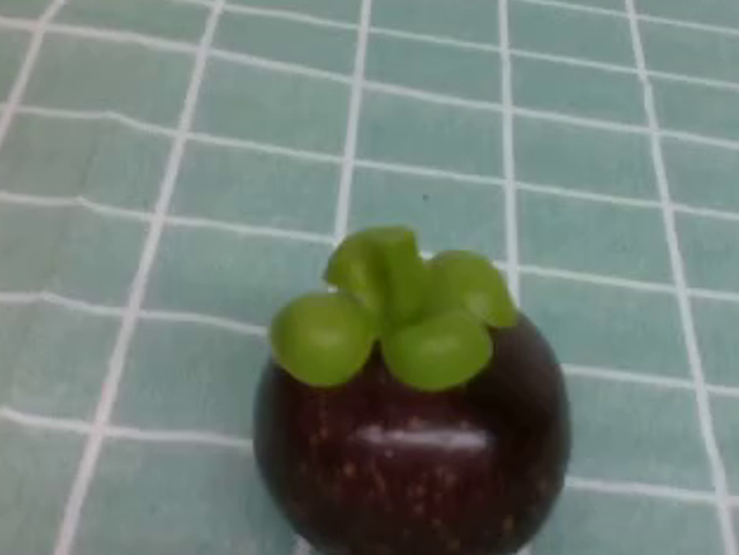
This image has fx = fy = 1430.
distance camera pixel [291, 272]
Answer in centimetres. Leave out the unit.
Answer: 37.5
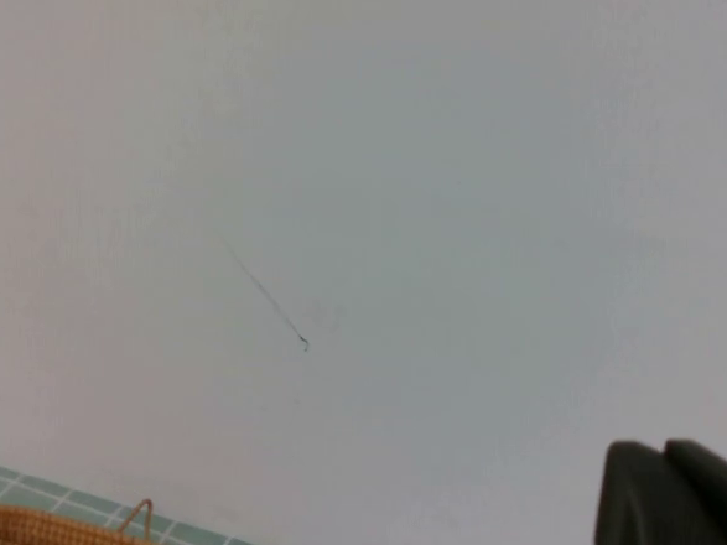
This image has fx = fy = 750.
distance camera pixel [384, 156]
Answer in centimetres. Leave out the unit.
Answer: 45.7
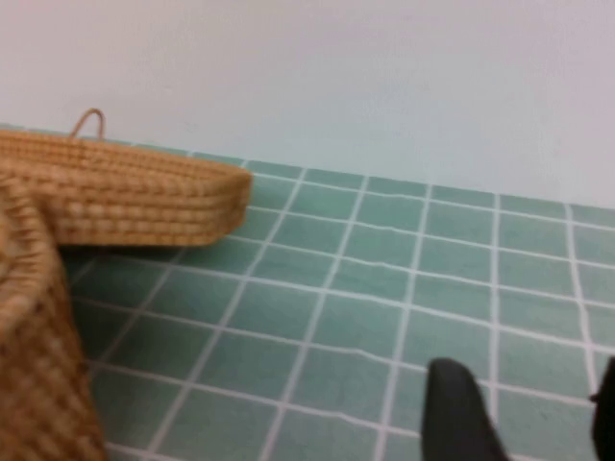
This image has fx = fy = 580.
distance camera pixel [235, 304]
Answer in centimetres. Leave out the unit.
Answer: 32.5
